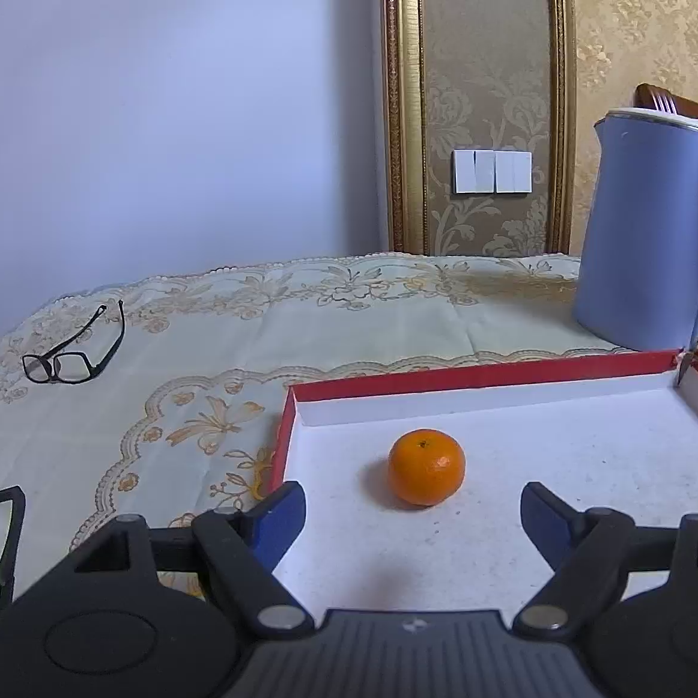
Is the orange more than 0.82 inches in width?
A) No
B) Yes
B)
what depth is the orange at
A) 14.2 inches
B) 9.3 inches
B)
